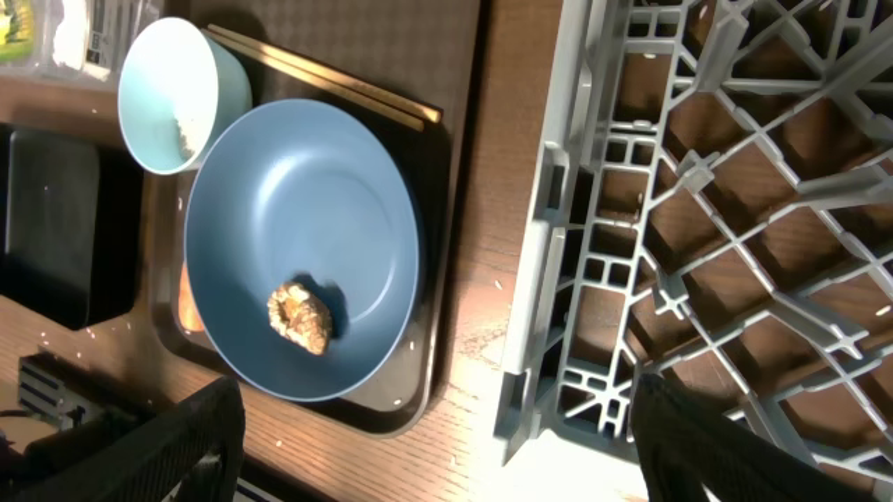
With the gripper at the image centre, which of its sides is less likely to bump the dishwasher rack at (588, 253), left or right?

left

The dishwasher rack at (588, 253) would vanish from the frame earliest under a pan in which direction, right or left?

left

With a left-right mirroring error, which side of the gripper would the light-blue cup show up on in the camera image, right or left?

right

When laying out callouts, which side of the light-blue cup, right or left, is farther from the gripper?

left

